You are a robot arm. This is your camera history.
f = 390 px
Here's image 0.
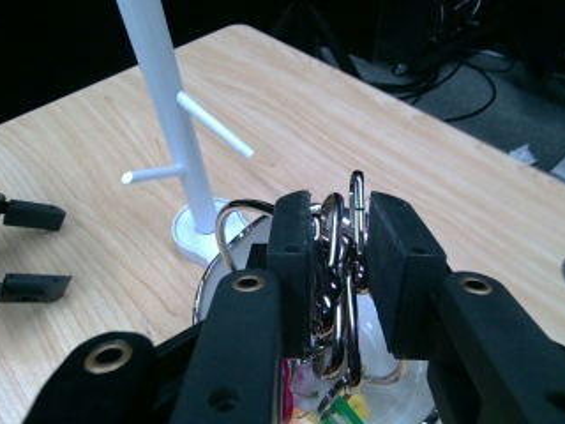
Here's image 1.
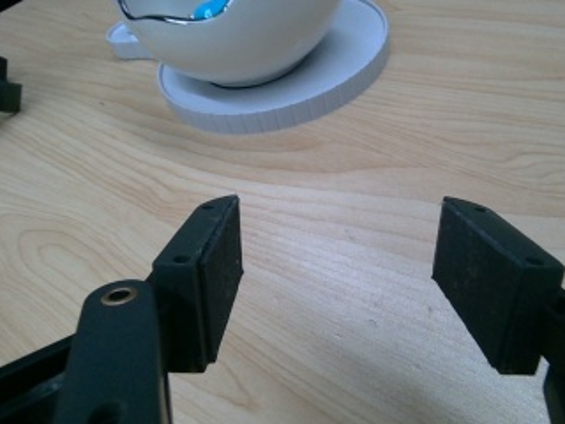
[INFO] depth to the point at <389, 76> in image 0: 158.7 centimetres.
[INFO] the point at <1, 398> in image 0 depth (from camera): 26.0 centimetres.
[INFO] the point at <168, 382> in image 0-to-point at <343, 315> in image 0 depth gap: 2.6 centimetres.
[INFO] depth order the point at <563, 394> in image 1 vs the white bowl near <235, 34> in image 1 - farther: The white bowl near <235, 34> in image 1.
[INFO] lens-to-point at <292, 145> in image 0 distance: 39.7 centimetres.
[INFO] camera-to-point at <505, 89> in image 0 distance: 151.0 centimetres.
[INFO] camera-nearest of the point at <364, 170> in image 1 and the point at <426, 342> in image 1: The point at <426, 342> in image 1.
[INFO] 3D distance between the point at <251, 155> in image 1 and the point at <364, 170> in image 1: 6.7 centimetres.
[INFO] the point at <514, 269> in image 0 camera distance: 28.7 centimetres.
